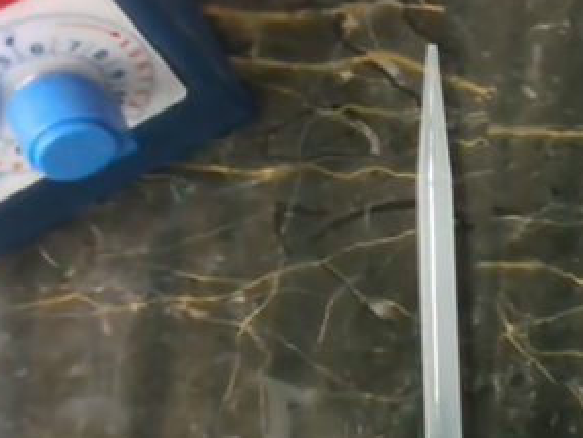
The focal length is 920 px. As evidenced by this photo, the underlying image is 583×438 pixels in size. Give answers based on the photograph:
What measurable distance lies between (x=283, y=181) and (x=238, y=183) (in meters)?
0.013

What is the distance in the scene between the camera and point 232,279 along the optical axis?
0.920 feet

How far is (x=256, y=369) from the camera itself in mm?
279

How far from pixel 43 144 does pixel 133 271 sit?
86 mm

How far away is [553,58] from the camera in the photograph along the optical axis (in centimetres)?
27.1

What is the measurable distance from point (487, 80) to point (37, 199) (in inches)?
5.11

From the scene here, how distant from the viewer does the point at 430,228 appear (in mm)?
274

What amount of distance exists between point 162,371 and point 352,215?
0.237 ft

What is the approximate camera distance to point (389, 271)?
0.905 feet

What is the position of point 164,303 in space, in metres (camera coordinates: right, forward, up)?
(-0.037, 0.282, -0.025)

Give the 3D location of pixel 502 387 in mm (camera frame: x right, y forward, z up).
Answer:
(63, 272, -51)

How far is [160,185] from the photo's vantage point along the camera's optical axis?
28.3 centimetres

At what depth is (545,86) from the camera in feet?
0.890

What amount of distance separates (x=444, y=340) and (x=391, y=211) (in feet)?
0.137

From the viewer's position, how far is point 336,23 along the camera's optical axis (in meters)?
0.278

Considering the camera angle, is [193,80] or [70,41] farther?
[193,80]

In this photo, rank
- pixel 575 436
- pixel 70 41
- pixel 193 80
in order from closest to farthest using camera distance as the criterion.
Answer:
1. pixel 70 41
2. pixel 193 80
3. pixel 575 436

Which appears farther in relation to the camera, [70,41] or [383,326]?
[383,326]

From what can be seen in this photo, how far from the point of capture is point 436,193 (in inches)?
10.79

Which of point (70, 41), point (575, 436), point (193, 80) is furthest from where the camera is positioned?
point (575, 436)

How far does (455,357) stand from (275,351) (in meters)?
0.054

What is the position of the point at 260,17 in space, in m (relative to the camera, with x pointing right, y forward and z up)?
(-0.009, 0.280, 0.060)
